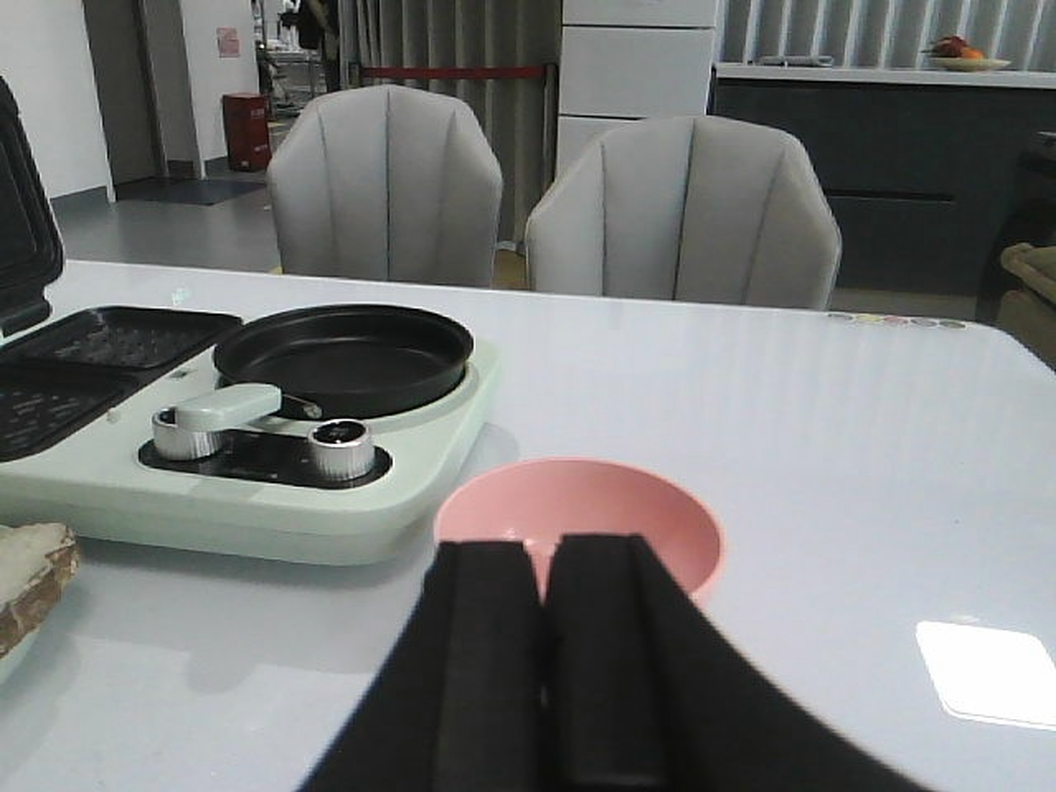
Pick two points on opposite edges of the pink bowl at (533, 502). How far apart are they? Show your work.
True span ~ 13.0 cm
Edge pixels: (438, 516), (721, 536)
Span in pixels = sqrt((721 - 438)**2 + (536 - 516)**2) = 284 px
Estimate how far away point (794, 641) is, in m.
0.391
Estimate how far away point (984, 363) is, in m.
0.743
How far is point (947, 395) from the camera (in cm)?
67.8
